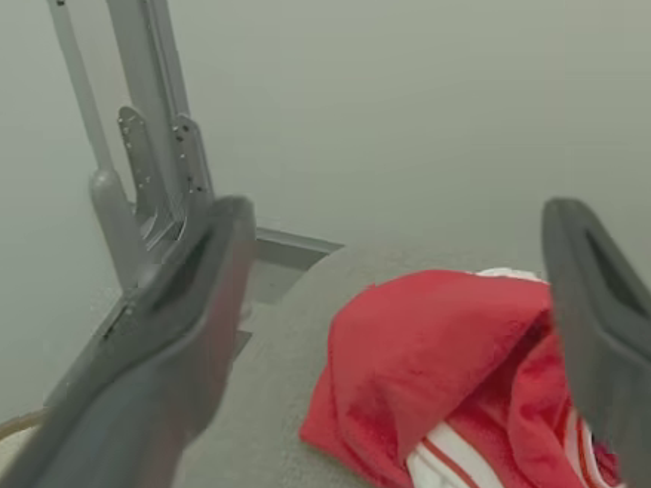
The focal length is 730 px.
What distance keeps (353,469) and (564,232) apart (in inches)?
10.05

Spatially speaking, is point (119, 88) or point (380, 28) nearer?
point (380, 28)

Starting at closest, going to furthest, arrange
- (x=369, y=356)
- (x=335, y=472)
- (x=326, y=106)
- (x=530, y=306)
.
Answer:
(x=530, y=306)
(x=369, y=356)
(x=335, y=472)
(x=326, y=106)

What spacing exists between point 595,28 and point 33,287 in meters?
0.55

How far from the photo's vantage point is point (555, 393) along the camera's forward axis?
10.39 inches

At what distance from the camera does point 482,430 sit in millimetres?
286

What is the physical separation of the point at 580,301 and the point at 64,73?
2.207ft

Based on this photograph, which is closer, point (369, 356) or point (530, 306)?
point (530, 306)

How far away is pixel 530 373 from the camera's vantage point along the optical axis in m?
0.26

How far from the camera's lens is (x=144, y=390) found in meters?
0.08

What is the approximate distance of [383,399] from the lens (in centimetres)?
30.2

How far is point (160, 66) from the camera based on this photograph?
78.0cm

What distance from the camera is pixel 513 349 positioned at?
0.27 m

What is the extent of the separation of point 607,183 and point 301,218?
0.34m

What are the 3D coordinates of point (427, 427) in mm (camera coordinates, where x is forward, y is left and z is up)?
(294, -41, -73)

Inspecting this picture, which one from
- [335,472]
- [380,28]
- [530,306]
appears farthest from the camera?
[380,28]

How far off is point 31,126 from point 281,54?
0.797 feet

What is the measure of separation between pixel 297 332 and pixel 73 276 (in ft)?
1.27

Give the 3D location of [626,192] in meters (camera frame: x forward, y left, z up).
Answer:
(0.682, -0.291, 0.050)

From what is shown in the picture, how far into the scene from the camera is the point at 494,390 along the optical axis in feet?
0.94

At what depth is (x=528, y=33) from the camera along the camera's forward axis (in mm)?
618

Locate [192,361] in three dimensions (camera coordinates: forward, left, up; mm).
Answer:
(87, 15, -14)
